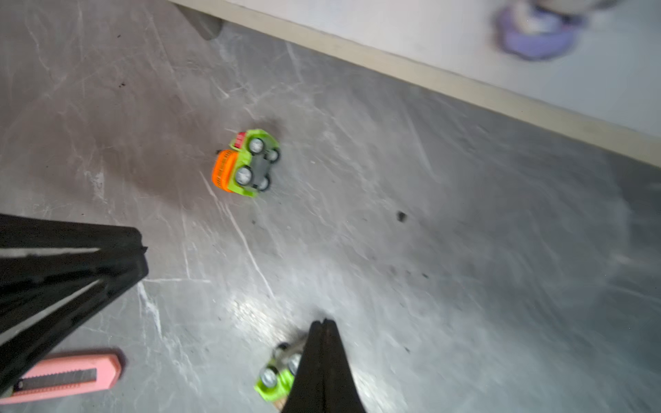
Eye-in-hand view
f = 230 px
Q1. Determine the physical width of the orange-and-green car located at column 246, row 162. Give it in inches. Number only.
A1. 1.6

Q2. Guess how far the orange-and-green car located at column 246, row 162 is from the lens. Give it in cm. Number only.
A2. 16.7

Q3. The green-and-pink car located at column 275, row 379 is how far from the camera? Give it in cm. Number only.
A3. 14.5

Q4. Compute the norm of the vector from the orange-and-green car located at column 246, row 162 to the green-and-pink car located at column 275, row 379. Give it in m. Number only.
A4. 0.134

